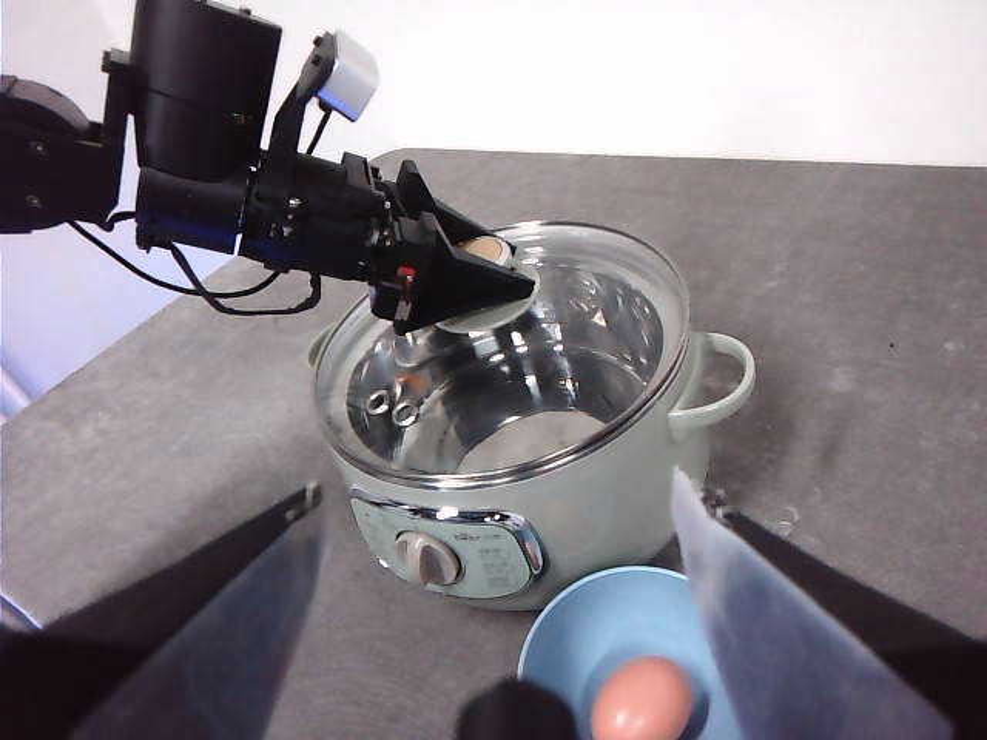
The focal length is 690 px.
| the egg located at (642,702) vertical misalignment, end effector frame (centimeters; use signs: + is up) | -20.7 |
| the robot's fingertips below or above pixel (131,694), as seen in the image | above |
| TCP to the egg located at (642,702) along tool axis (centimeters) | 14.7 |
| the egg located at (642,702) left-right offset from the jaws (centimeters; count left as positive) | -6.8 |
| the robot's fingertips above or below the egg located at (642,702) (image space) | above |
